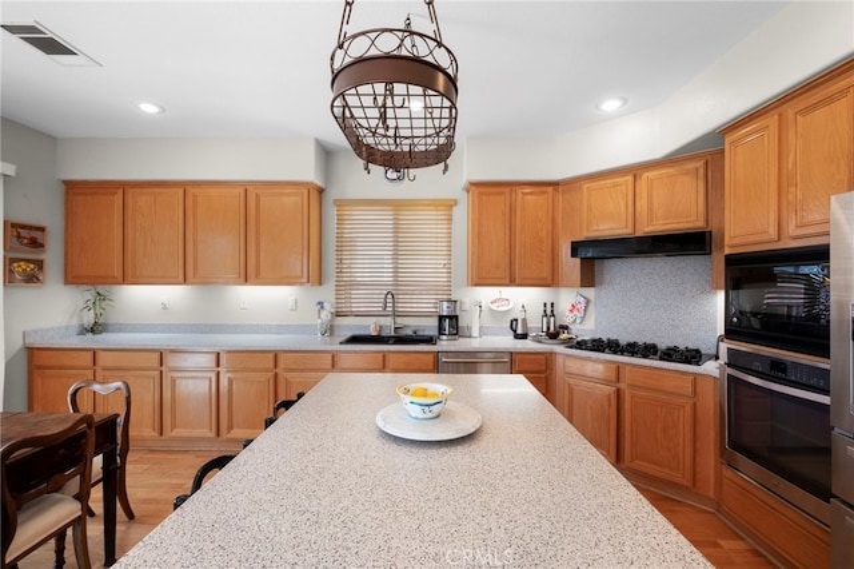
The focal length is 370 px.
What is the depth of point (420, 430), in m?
1.200
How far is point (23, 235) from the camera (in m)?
2.992
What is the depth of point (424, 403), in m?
1.219
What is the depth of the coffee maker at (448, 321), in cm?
343.6
